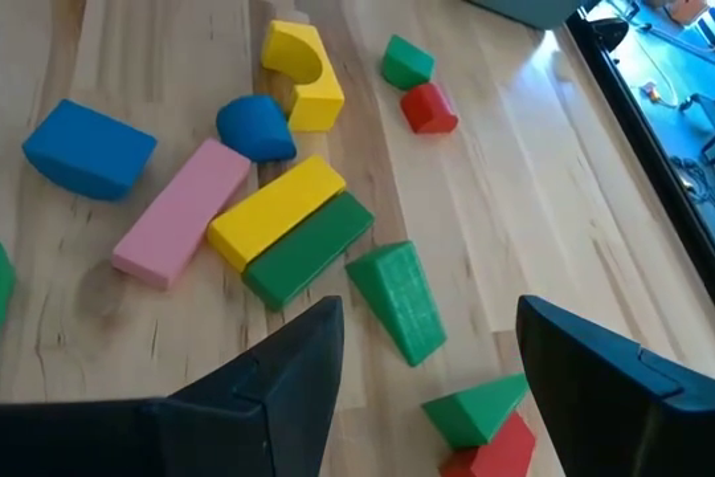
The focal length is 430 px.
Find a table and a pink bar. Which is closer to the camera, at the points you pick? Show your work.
Table: pixel (427, 383), depth ≈ 22.2 cm
Pink bar: pixel (180, 213), depth ≈ 19.0 cm
Depths: 19.0 < 22.2
Closer to the camera: pink bar
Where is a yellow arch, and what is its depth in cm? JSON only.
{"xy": [301, 73], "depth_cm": 27.0}
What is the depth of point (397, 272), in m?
0.222
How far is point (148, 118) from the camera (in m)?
0.220
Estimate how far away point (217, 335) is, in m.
0.187
